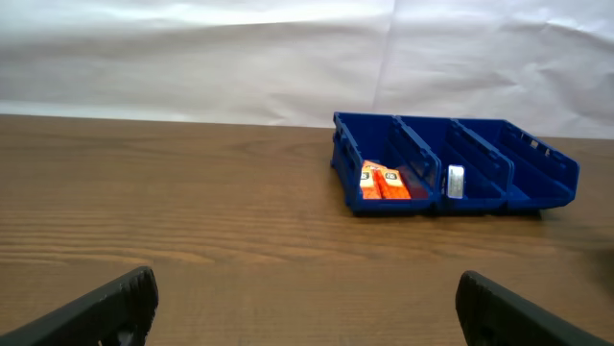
camera range to pixel (492, 127) ... 509 millimeters
more distant of pixel (28, 295) / the blue tray @ (547, 178) ... the blue tray @ (547, 178)
distance from camera to pixel (317, 234) ... 356 millimeters
pixel (155, 218) distance from lens ... 357 millimeters
